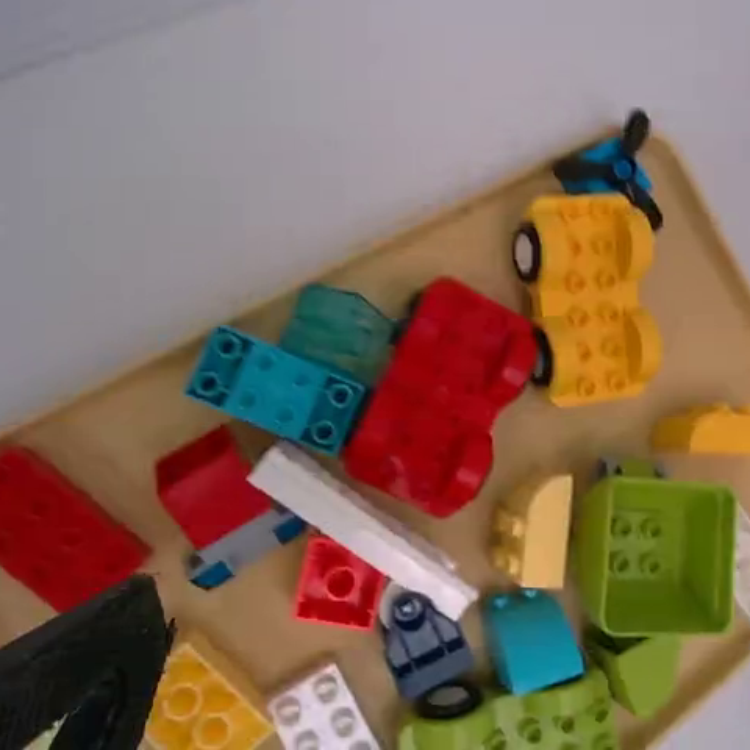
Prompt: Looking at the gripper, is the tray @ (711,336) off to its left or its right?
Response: Right.

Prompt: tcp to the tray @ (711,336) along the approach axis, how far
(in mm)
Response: Approx. 239 mm.

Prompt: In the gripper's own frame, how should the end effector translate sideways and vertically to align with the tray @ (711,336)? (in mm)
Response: 138 mm to the right; 52 mm down.

